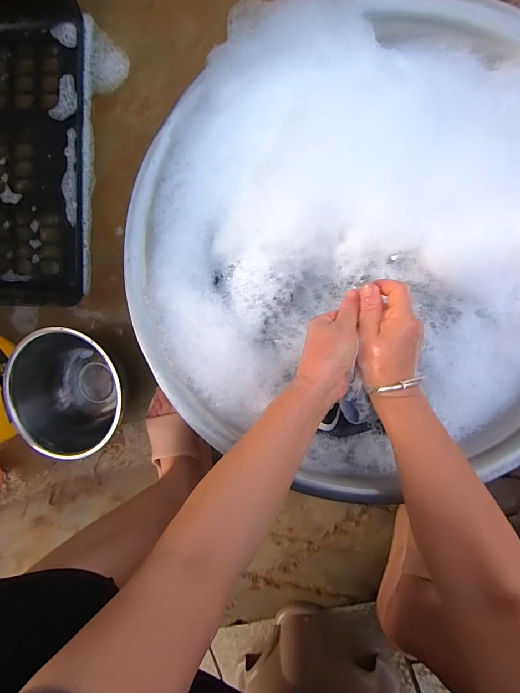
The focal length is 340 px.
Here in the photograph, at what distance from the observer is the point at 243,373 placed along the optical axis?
1.368 ft

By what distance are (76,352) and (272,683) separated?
604mm

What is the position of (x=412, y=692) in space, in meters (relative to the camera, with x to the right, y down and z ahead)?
(0.241, 0.548, 0.540)

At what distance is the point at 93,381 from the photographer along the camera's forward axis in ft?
2.032

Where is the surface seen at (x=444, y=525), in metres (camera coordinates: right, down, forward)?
(0.149, 0.144, 0.275)

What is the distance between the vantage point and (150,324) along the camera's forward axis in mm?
415

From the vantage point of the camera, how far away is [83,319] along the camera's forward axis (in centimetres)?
60.3

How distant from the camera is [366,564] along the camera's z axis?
52.6cm

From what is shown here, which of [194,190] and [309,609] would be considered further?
[309,609]

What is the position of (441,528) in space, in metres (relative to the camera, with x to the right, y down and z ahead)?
(0.147, 0.147, 0.276)

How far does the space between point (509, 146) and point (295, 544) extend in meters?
0.596

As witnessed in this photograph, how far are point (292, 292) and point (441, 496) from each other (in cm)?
26.0

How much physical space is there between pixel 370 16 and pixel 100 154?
1.473 ft

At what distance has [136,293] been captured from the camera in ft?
1.361

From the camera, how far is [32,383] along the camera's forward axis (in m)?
0.570

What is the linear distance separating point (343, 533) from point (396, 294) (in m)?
0.408

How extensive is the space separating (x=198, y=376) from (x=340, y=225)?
24.7 centimetres

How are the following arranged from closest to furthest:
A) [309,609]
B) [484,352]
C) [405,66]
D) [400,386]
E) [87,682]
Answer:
[87,682] < [400,386] < [405,66] < [484,352] < [309,609]

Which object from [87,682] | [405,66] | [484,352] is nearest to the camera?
[87,682]

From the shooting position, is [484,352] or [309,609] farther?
[309,609]

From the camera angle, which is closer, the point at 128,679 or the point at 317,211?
the point at 128,679

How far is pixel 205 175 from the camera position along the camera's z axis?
1.310ft

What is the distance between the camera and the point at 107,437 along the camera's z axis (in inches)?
20.71
